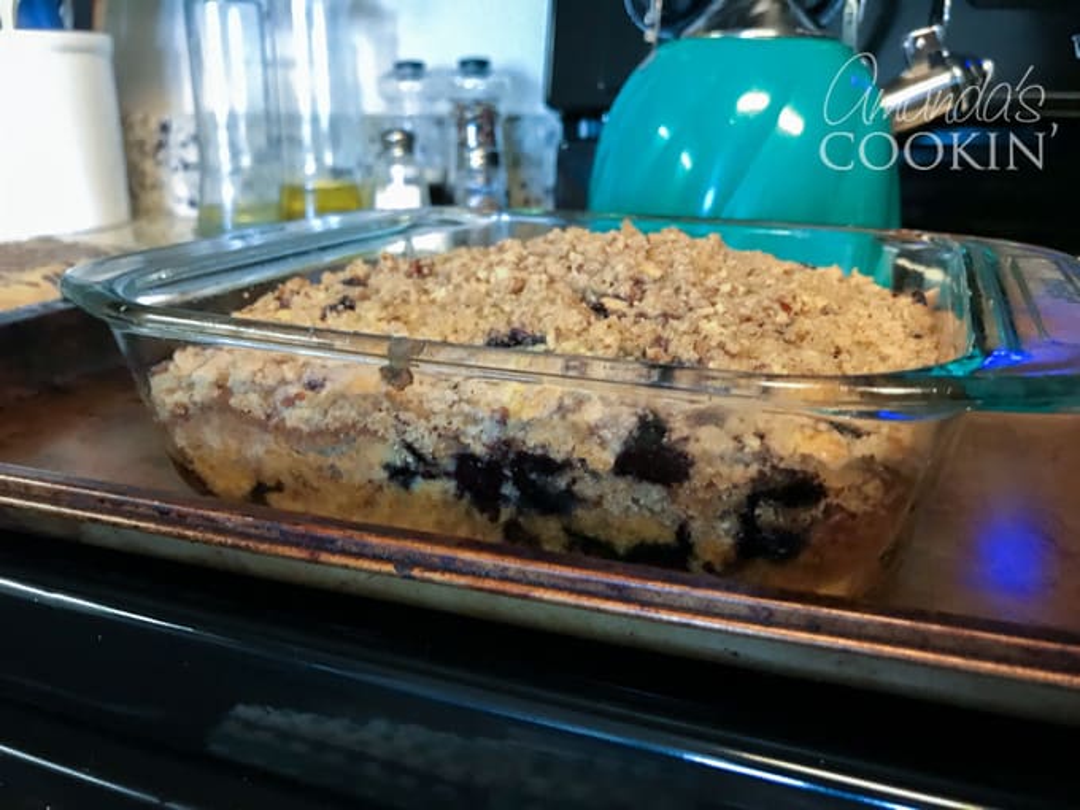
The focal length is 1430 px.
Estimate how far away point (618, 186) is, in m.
0.610
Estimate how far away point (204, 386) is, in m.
0.404
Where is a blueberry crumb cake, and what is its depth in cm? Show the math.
Position in the image: (575, 428)
Opposite edges: (150, 389), (931, 428)
Apparent span = √((931 - 150)² + (428 - 389)²) = 782 px
True span ≈ 21.2 cm
Depth = focal length × true span / apparent span = 1430 × 21.2 / 782 = 38.8 cm
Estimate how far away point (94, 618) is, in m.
0.362
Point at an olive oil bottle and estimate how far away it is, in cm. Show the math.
Position in the image: (323, 197)
Opposite edges: (280, 204), (370, 192)
Apparent span = √((370 - 280)² + (204 - 192)²) = 91 px
True span ≈ 4.9 cm
Depth = focal length × true span / apparent span = 1430 × 4.9 / 91 = 77.0 cm
